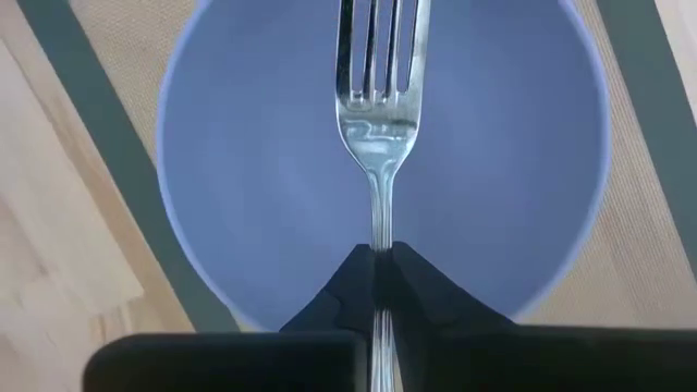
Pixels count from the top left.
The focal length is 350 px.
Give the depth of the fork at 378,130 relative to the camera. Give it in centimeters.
The camera is 11.0 centimeters from the fork at 378,130.
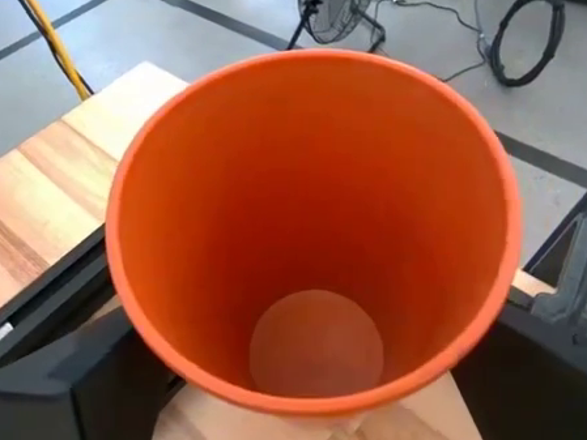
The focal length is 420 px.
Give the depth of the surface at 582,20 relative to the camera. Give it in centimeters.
The camera is 165.7 centimeters from the surface at 582,20.
